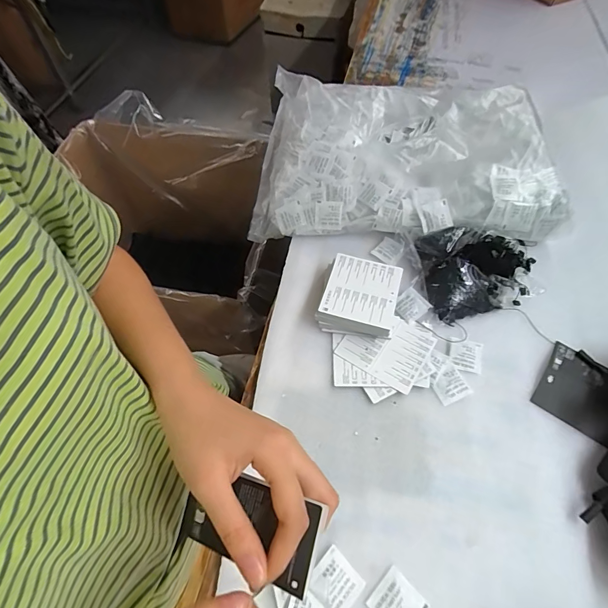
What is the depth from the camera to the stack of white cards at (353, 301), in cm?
47.8
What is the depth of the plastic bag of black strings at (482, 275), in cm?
49.2
